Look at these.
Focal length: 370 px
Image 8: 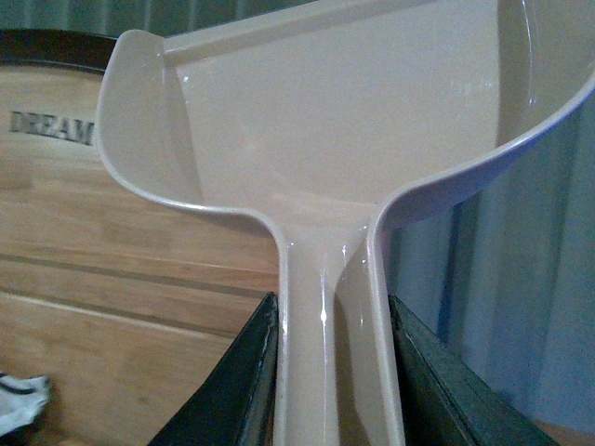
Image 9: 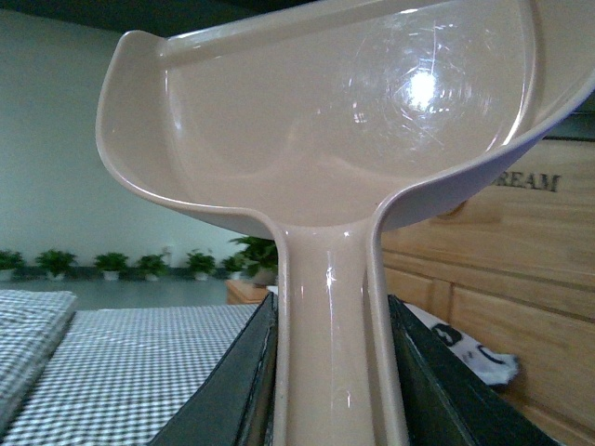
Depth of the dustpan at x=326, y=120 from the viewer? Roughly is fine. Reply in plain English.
The camera is separated from the dustpan at x=326, y=120 by 19 centimetres.

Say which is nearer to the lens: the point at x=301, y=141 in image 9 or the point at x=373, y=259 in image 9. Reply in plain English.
Between the point at x=373, y=259 in image 9 and the point at x=301, y=141 in image 9, the nearer to the camera turns out to be the point at x=373, y=259 in image 9.

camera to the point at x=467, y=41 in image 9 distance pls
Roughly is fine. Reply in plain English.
Measured from the camera, the point at x=467, y=41 in image 9 is 17 centimetres away.

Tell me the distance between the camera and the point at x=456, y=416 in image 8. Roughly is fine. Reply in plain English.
From where the picture was taken, the point at x=456, y=416 in image 8 is about 6 centimetres away.

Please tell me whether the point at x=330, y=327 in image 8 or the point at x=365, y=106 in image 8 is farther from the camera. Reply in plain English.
Of the point at x=330, y=327 in image 8 and the point at x=365, y=106 in image 8, the more remote from the camera is the point at x=365, y=106 in image 8.

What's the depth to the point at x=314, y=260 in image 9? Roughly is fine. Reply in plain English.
Seen from the camera, the point at x=314, y=260 in image 9 lies at a depth of 10 centimetres.

